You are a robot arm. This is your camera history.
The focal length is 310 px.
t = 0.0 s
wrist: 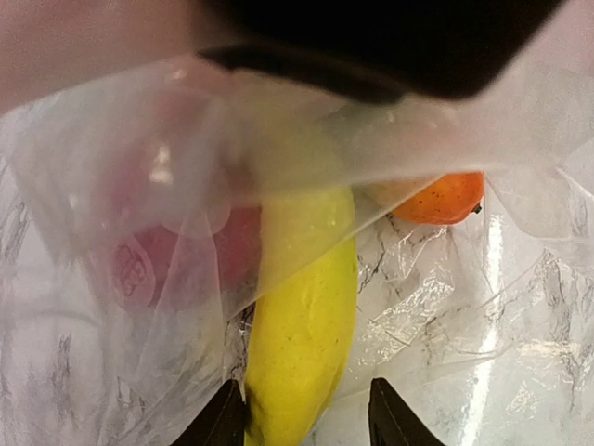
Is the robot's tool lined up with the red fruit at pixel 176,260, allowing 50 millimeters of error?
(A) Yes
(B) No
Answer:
B
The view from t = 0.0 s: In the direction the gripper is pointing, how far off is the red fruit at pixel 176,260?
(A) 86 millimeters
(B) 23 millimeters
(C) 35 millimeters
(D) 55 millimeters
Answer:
A
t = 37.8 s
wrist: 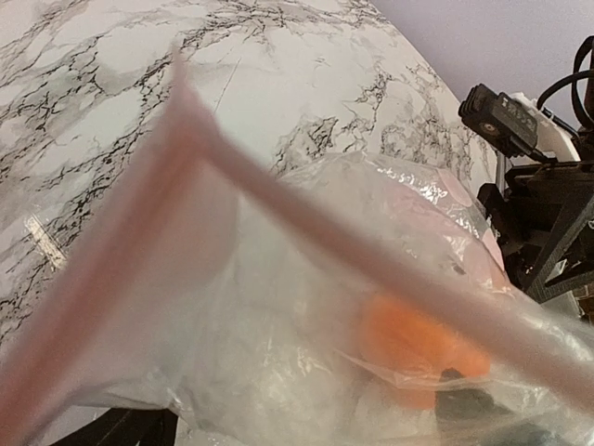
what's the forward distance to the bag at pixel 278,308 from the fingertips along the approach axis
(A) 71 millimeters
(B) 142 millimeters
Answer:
A
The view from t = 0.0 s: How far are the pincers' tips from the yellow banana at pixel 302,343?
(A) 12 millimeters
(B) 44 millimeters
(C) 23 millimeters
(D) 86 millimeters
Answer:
C
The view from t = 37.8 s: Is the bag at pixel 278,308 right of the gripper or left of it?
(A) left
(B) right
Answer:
A
